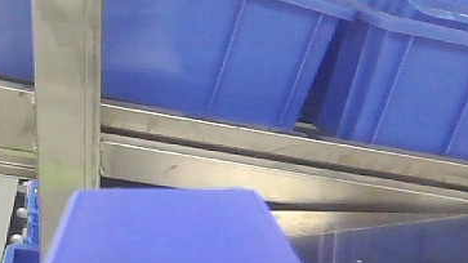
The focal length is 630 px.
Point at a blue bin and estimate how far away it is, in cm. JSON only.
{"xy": [413, 85], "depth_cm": 74.9}
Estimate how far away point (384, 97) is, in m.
0.752
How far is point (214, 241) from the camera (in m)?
0.102
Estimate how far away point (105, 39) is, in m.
0.707
